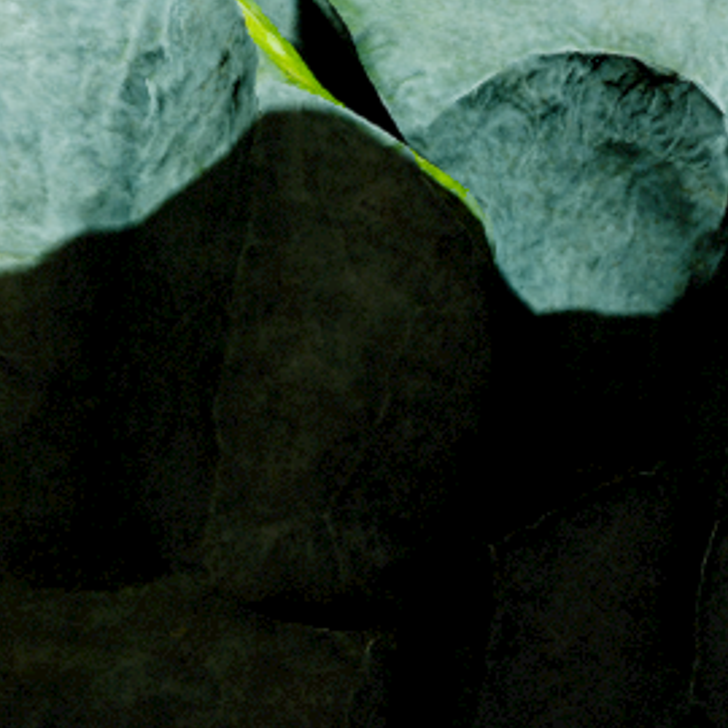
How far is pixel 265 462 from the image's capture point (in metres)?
2.97

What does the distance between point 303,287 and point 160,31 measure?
41.7 inches

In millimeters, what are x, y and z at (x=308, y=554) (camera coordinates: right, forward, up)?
(-162, 2975, -655)

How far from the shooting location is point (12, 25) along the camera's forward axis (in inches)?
126

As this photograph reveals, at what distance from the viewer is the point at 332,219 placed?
121 inches

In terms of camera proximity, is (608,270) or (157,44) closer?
(157,44)

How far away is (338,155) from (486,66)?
0.69m

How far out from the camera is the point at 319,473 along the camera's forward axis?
2979 millimetres

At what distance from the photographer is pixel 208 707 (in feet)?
9.25

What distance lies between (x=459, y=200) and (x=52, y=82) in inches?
55.6

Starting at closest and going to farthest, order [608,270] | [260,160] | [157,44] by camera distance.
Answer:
[260,160] < [157,44] < [608,270]

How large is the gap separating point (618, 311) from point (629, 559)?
3.40 ft

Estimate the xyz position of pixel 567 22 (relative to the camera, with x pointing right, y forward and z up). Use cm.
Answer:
(80, 331, 129)

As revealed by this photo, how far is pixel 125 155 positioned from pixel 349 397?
3.85 ft

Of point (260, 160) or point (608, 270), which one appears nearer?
point (260, 160)

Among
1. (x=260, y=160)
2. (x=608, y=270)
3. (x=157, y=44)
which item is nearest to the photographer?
(x=260, y=160)

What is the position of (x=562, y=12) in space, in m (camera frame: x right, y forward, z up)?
(0.78, 3.32, 1.34)

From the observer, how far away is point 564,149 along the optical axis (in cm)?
344

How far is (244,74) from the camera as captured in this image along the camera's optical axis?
317 cm

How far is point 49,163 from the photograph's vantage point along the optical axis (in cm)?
322

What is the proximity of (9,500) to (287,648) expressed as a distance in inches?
39.9

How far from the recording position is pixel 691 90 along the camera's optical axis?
10.4ft
